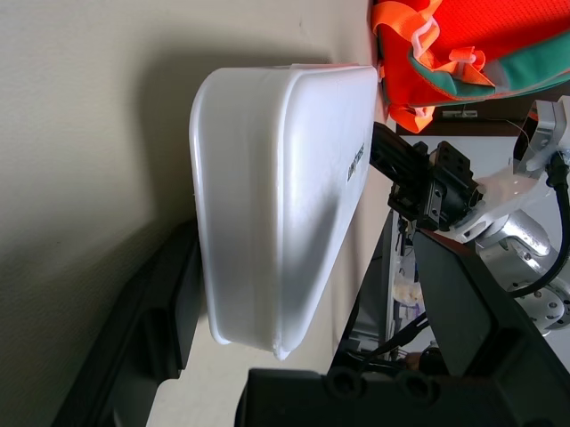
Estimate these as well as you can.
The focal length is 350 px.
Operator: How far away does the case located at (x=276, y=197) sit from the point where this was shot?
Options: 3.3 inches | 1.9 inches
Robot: 3.3 inches
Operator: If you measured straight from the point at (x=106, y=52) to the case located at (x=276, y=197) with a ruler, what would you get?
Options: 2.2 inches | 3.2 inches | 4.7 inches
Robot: 2.2 inches
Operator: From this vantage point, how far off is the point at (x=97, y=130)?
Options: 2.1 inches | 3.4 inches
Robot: 3.4 inches
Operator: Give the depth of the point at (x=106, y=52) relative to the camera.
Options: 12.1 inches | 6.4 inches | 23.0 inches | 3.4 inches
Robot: 3.4 inches
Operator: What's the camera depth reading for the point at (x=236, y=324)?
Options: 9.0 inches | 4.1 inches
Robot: 4.1 inches
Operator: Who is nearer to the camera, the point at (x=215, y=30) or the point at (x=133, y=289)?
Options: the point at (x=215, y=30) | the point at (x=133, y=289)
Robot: the point at (x=133, y=289)
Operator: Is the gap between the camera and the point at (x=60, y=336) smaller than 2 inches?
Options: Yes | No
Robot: No
